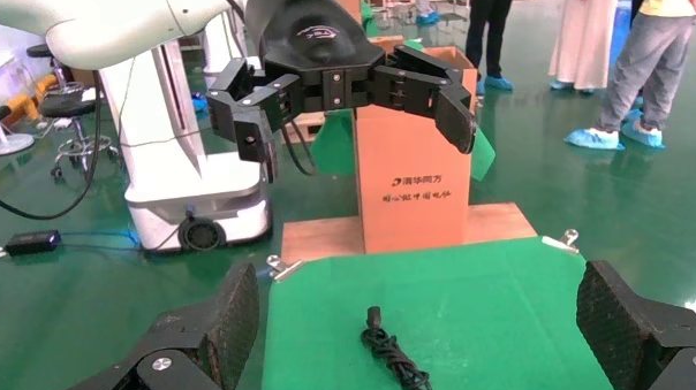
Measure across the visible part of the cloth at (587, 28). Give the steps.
True span ~ 37.1 cm
Edge pixels: (561, 25), (612, 32)
Span in the image = sqrt((612 - 561)**2 + (32 - 25)**2) = 51 px
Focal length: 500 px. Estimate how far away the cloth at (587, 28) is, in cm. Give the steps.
Distance = focal length * true span / span in the image = 500 * 37.1 / 51 = 363.7 cm
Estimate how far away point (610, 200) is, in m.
2.574
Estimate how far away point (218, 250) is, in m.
2.337
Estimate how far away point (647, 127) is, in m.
3.005
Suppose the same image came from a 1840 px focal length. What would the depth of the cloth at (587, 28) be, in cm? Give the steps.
Distance = focal length * true span / span in the image = 1840 * 37.1 / 51 = 1338.5 cm
